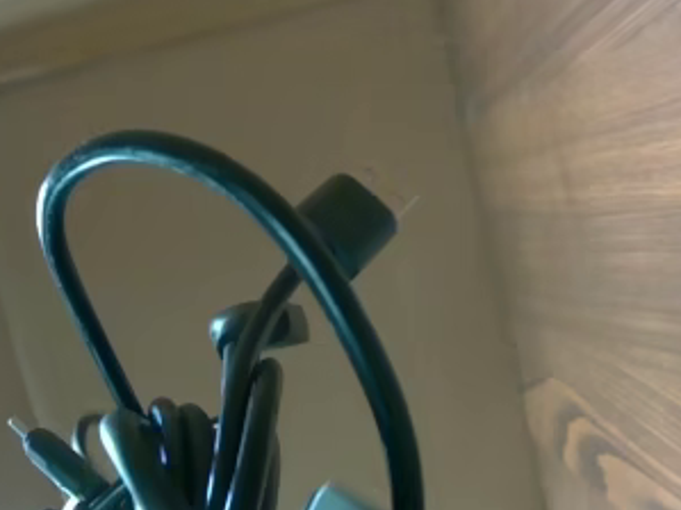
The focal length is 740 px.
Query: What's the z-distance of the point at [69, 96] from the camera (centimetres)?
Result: Approx. 86 centimetres.
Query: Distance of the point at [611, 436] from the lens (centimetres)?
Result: Approx. 65 centimetres.
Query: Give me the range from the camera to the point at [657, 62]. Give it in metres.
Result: Approx. 0.45 metres.
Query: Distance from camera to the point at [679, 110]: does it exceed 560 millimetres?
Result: No.
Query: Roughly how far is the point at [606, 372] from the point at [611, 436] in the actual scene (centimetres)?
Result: Approx. 6 centimetres.
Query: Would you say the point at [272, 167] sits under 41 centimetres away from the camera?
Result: No.
